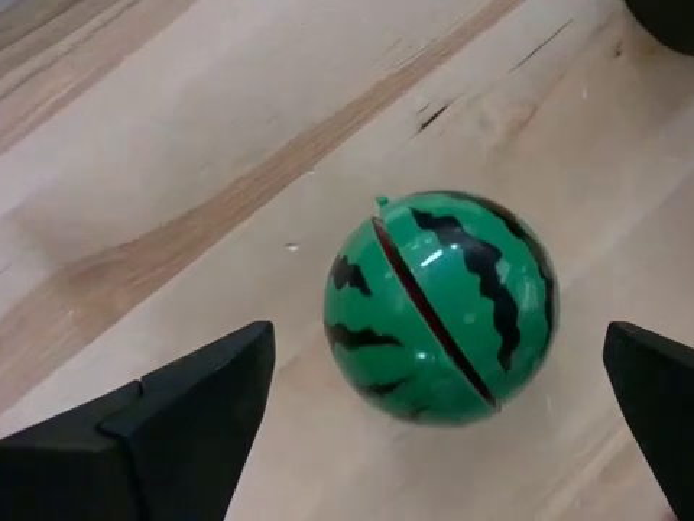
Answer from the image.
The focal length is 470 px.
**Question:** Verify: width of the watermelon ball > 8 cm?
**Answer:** no

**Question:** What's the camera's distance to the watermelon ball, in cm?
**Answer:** I'd estimate 10 cm.

